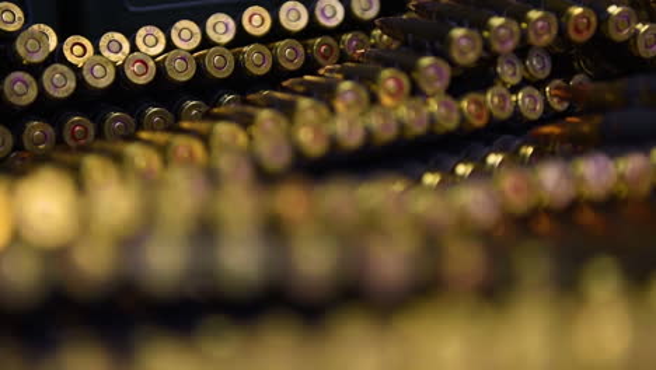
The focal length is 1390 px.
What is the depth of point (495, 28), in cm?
47.5
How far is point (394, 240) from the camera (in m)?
0.37
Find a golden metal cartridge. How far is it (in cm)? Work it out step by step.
Position in the image: (177, 66)
Edge pixels: (156, 62), (195, 70)
Span in the image = √((195 − 156)² + (70 − 62)²) = 40 px
True span ≈ 1.5 cm
Distance from the camera = focal length × true span / span in the image = 1390 × 1.5 / 40 = 52.1 cm
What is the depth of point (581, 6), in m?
0.49
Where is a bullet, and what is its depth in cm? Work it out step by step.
Position in the image: (438, 32)
Edge pixels: (377, 20), (481, 49)
Span in the image = √((481 − 377)² + (49 − 20)²) = 108 px
True span ≈ 3.7 cm
Distance from the camera = focal length × true span / span in the image = 1390 × 3.7 / 108 = 47.6 cm
